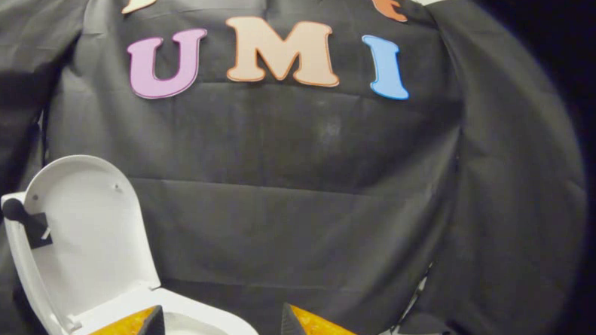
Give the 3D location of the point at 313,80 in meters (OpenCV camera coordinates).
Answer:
(0.064, -0.311, 0.732)

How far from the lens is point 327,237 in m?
0.79

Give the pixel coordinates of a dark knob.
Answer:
(13, 208)

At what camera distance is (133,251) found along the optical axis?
0.51m

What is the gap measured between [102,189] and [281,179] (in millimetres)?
514

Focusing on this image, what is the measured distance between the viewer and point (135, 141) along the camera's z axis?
685 mm

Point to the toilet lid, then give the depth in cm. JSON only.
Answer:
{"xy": [87, 237], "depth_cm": 37.4}

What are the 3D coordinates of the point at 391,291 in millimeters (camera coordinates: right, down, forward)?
(411, 525, 824)

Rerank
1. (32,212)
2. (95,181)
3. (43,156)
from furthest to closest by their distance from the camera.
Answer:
(43,156)
(95,181)
(32,212)

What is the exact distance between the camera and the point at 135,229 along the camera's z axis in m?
0.53

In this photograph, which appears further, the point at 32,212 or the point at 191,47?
the point at 191,47

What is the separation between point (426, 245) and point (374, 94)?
2.150ft

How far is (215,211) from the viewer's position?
0.73 meters

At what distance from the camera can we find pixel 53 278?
244 mm

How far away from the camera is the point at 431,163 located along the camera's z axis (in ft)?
2.77

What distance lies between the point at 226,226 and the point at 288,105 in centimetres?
47.7

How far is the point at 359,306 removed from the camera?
791 mm

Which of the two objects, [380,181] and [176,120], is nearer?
[176,120]

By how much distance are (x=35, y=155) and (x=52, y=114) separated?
0.20m
